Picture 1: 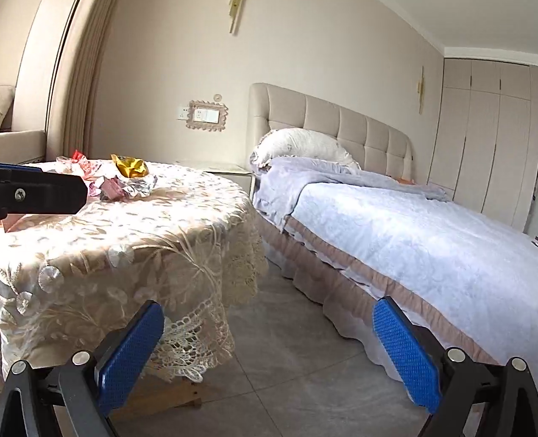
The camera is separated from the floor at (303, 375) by 27.3 inches.
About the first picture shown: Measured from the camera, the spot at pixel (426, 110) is 101.0 inches away.
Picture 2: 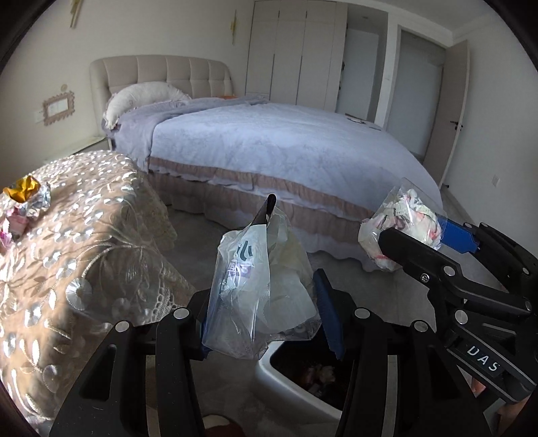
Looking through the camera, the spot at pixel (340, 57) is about 83.7 inches away.
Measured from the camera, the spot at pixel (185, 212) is 42.6 inches away.
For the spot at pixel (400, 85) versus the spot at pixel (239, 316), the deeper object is the spot at pixel (400, 85).
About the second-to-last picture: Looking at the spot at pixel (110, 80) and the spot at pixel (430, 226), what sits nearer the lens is the spot at pixel (430, 226).
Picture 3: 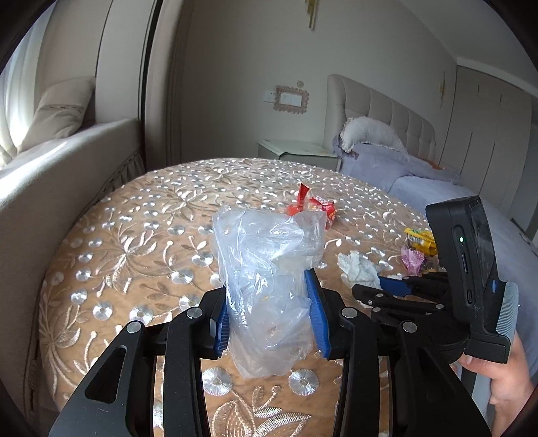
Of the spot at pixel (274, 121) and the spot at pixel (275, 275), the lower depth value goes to the spot at pixel (275, 275).
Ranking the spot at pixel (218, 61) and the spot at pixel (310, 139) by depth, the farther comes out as the spot at pixel (310, 139).
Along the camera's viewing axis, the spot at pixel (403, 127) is 64.9 inches out.
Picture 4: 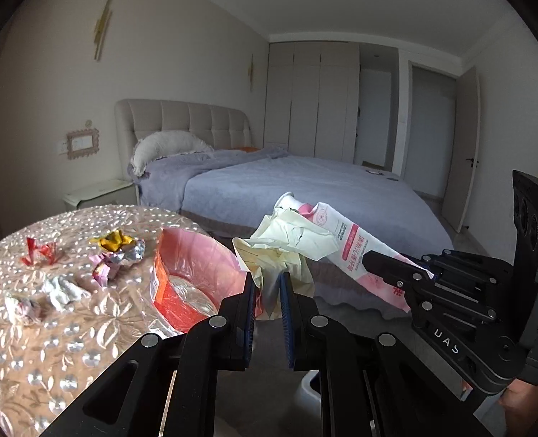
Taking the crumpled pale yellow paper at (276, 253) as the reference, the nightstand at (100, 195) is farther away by 35.3 inches.
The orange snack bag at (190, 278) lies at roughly 4.6 inches from the camera.
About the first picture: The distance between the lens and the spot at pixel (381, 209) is 34.0 inches.
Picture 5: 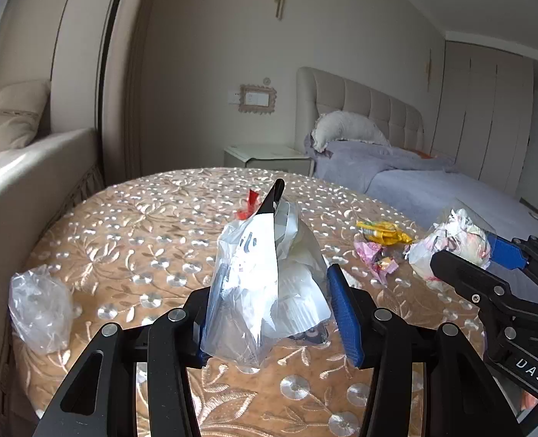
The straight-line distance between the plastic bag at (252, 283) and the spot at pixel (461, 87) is 151.4 inches.
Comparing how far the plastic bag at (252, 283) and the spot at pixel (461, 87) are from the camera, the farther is the spot at pixel (461, 87).
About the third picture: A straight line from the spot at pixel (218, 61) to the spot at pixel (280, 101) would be 21.0 inches long.
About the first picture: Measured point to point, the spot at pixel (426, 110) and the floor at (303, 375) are 125.1 inches apart.
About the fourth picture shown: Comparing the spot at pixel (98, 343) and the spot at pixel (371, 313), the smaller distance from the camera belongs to the spot at pixel (98, 343).
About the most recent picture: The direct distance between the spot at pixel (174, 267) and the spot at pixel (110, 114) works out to 31.2 inches.
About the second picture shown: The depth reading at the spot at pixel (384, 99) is 88.2 inches.
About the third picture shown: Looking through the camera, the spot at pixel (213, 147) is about 51.6 inches away.
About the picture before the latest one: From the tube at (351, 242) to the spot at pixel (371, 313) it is 37.1 inches.
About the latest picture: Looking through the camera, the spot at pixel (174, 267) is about 11.0 inches away.
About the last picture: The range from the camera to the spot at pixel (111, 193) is 17.6 inches.
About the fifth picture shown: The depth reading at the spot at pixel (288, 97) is 59.8 inches.
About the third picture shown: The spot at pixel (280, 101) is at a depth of 50.7 inches.
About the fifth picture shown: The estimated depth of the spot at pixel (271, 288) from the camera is 3.2 inches.
